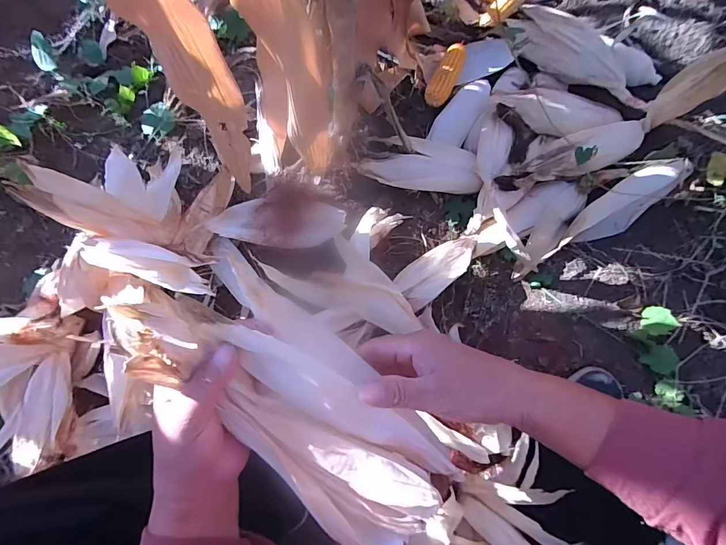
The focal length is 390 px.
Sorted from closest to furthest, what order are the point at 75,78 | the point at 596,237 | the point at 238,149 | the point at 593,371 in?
the point at 238,149, the point at 593,371, the point at 596,237, the point at 75,78

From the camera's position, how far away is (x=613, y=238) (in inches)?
26.52

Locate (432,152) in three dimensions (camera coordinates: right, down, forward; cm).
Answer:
(12.7, -21.9, 71.9)

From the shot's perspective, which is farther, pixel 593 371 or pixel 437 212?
pixel 437 212

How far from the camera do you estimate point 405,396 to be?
0.274m

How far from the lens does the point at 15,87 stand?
0.796 meters

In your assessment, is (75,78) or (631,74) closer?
(631,74)

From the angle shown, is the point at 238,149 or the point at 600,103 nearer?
the point at 238,149

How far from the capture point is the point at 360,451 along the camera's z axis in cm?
27.4

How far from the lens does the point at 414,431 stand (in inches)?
11.71

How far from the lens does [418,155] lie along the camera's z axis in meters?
0.715

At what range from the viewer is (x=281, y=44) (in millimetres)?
434

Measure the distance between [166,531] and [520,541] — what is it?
42.5 centimetres

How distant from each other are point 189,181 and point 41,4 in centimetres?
57.1

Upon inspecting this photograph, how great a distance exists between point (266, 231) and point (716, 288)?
27.28 inches

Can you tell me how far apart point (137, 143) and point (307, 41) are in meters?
0.547

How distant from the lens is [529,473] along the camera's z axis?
0.549 metres

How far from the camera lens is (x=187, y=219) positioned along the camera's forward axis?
0.627m

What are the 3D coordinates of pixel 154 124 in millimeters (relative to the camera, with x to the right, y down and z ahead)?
(-405, -288, 763)

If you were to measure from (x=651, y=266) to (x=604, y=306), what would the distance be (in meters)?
0.093

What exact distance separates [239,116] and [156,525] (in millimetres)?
426

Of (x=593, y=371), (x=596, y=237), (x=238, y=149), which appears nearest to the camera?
(x=238, y=149)

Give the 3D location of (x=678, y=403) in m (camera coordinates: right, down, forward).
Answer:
(0.467, 0.194, 0.581)
